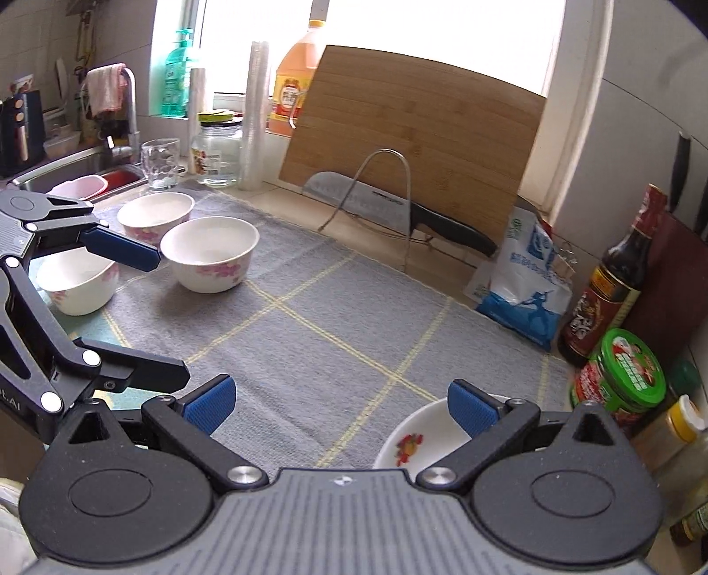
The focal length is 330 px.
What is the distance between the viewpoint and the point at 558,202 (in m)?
0.396

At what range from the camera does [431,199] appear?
0.419 metres

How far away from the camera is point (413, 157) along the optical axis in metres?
0.415

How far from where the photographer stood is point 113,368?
4.15 inches

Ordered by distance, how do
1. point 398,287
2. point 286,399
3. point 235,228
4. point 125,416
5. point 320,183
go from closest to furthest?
point 125,416, point 286,399, point 235,228, point 398,287, point 320,183

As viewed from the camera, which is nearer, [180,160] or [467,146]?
[467,146]

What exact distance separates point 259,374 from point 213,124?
50.6cm

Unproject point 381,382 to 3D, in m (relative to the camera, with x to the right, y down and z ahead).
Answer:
(0.035, 0.072, 0.289)

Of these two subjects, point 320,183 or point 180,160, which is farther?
point 180,160

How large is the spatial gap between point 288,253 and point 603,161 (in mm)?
459

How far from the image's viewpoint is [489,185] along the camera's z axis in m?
0.382

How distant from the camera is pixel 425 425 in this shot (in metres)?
0.222

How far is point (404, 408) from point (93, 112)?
0.983 metres

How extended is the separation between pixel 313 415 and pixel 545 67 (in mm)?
670

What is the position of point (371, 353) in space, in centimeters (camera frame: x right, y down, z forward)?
(2.8, 4.9, 31.6)

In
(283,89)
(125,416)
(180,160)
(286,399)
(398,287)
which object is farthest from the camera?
(180,160)

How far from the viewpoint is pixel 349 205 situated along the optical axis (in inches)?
18.44

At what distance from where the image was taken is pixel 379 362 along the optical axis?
0.308 m

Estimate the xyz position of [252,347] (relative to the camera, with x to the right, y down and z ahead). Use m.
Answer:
(-0.084, 0.042, 0.298)

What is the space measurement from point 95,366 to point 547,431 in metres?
0.148

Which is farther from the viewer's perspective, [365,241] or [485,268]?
[365,241]

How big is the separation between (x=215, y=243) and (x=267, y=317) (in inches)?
5.02

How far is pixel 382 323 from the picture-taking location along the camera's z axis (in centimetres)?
35.2
